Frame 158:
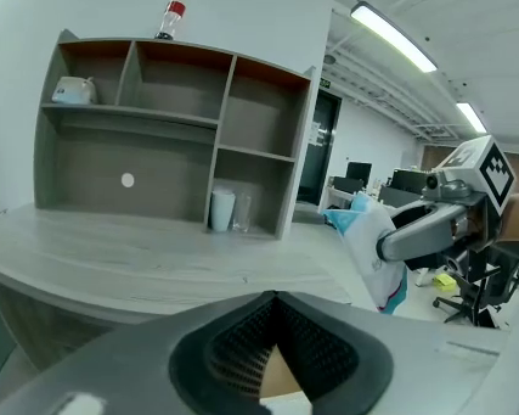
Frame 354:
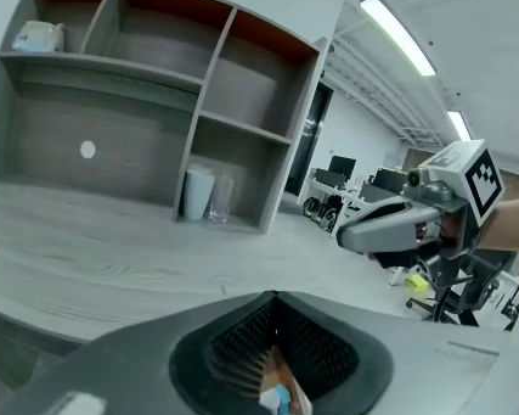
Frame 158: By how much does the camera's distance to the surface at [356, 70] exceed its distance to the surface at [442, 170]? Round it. 210 centimeters
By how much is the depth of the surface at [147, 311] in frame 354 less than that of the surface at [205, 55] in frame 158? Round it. 26 centimeters
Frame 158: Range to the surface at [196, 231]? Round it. 58 centimeters
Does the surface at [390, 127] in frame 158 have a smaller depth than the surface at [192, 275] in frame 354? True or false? false
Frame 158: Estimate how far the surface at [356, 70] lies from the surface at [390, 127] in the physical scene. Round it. 219 centimeters
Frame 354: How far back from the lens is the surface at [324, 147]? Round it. 359 centimeters
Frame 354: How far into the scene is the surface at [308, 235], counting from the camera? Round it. 268 centimeters
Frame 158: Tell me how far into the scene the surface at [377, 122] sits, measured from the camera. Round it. 354 centimeters
